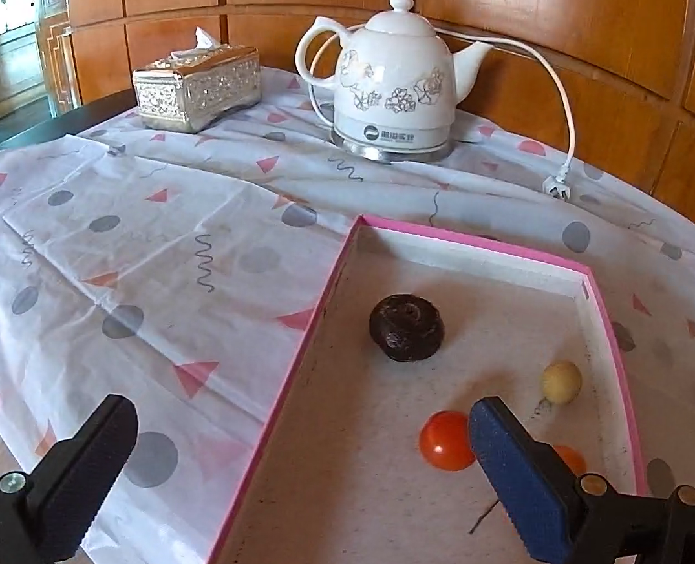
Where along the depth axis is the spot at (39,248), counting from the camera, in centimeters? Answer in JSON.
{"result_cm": 27.2}
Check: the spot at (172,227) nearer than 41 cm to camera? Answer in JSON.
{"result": true}
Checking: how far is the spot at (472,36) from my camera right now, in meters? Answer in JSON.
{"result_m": 0.436}
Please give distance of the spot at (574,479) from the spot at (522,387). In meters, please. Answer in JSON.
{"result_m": 0.151}
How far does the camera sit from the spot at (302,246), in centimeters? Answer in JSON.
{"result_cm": 29.8}
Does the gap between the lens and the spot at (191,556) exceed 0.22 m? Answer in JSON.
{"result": false}
